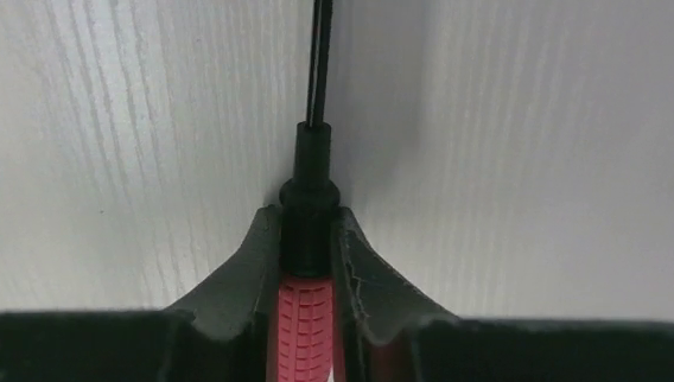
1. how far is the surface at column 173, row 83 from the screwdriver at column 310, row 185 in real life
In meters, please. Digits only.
0.044
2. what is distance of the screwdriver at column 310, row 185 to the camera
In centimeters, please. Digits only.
13.5
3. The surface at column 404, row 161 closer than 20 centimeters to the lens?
yep
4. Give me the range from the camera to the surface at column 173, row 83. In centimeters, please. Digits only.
12.6
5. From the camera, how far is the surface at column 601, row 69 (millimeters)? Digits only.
130
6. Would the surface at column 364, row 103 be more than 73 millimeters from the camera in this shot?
yep
